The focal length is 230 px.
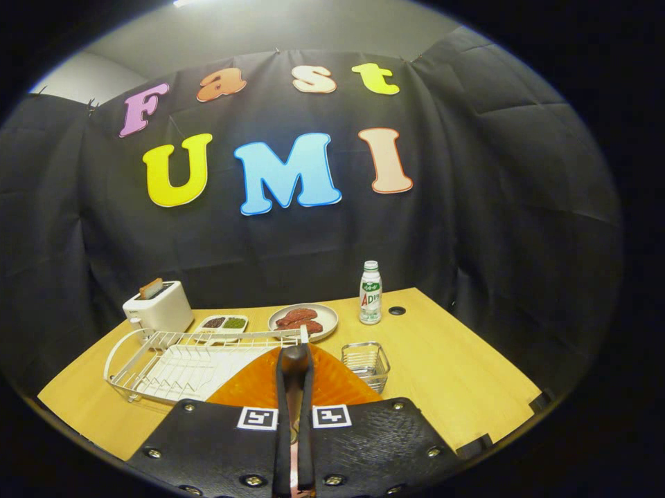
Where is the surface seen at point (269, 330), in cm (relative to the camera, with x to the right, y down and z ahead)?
(-16.7, 25.8, 57.1)

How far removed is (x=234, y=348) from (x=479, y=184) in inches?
38.84

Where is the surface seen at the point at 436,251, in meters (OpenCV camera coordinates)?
(0.415, 0.007, 0.840)

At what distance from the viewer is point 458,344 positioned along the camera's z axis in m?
0.431

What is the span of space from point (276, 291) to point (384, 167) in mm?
633

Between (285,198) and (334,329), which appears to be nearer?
(334,329)

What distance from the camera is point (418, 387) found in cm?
32.1

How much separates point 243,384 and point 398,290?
2.695 ft

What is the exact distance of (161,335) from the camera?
42.0 cm

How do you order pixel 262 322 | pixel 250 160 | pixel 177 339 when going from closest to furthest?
1. pixel 177 339
2. pixel 262 322
3. pixel 250 160

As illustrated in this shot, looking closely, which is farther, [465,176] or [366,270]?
[465,176]

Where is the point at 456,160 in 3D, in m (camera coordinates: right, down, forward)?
(0.511, -0.402, 0.747)

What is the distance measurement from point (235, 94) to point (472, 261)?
1172mm

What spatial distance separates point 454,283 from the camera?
0.886 m

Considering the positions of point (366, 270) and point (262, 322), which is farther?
point (262, 322)

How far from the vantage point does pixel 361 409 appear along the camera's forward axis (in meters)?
0.064

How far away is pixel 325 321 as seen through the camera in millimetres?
611

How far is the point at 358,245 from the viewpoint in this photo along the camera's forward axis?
78.0cm

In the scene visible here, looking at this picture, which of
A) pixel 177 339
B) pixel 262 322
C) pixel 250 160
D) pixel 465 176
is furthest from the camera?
pixel 465 176

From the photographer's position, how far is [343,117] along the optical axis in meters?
0.695

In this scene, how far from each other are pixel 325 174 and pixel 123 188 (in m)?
0.804

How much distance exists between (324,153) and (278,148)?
0.155 metres

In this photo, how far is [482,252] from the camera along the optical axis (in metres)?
0.725
